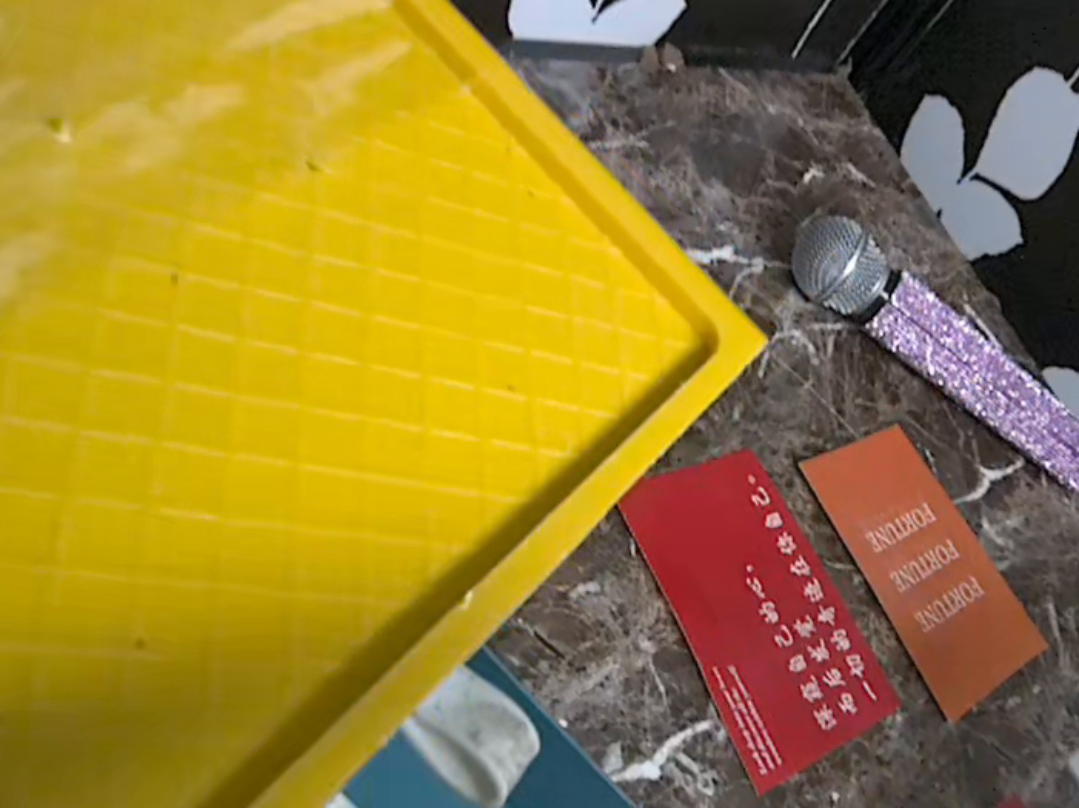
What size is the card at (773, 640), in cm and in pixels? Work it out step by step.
Real size ≈ 13.9 cm
Endpoints: (685, 470), (830, 749)
Size in the image = sqrt((830 - 685)^2 + (749 - 470)^2) = 314 px
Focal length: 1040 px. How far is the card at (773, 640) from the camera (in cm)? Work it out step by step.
Distance from the camera = focal length * real size / size in the image = 1040 * 13.9 / 314 = 46.0 cm
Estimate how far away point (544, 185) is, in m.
0.213
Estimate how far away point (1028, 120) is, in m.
0.792
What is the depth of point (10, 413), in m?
0.136
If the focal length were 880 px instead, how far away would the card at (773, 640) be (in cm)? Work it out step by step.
Distance from the camera = focal length * real size / size in the image = 880 * 13.9 / 314 = 39.0 cm
